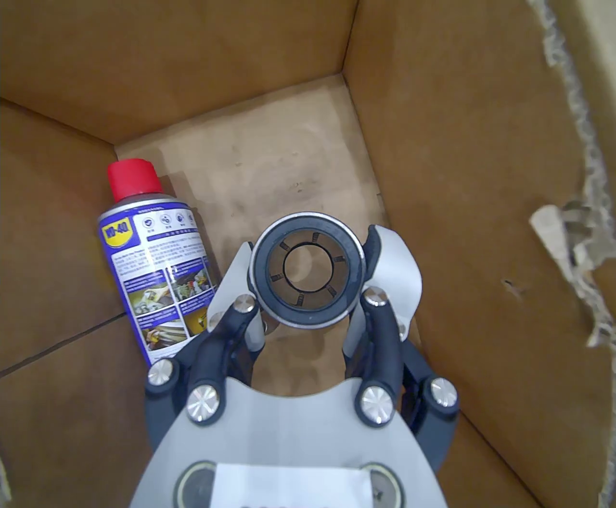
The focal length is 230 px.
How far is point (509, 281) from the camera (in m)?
0.09
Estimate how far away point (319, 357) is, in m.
0.21
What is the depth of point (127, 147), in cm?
20.1
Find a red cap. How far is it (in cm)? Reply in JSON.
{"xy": [134, 179], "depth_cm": 15.8}
